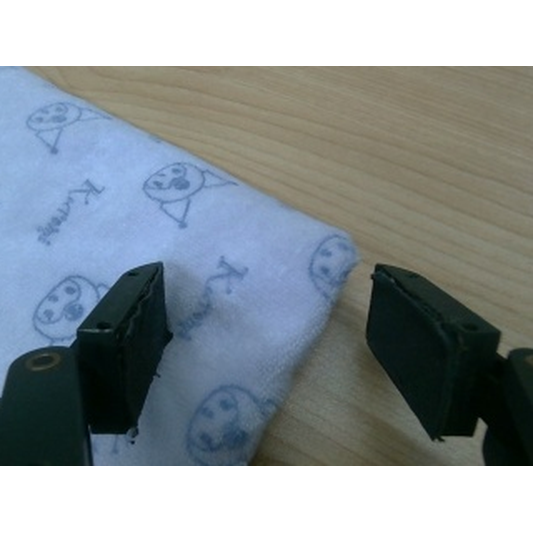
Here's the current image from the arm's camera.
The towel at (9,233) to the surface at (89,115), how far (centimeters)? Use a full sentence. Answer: The distance of the towel at (9,233) from the surface at (89,115) is about 5.4 cm.
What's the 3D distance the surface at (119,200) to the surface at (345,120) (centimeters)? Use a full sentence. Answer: The surface at (119,200) and the surface at (345,120) sit about 10.2 cm from each other.
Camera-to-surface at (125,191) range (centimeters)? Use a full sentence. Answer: In camera coordinates, the surface at (125,191) has a depth of 11.3 cm.
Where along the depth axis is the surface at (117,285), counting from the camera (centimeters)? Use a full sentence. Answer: The z-distance from the camera to the surface at (117,285) is 7.5 cm.
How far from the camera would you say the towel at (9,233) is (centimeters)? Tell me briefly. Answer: The towel at (9,233) is at a depth of 11.0 cm.
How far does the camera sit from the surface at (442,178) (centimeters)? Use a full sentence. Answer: From where the picture was taken, the surface at (442,178) is about 14.2 cm away.
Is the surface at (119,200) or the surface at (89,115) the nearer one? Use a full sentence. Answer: Of the surface at (119,200) and the surface at (89,115), the one in front from the camera's view is the surface at (119,200).
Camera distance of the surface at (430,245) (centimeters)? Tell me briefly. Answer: The depth of the surface at (430,245) is 13.0 cm.
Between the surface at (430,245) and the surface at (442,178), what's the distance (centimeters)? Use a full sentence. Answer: Between the surface at (430,245) and the surface at (442,178), the distance is 3.0 cm.
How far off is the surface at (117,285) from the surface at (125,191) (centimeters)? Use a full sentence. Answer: The direct distance between the surface at (125,191) and the surface at (117,285) works out to 5.0 cm.
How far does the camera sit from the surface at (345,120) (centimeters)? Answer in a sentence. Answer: The distance between the camera and the surface at (345,120) comes out to 15.8 cm.
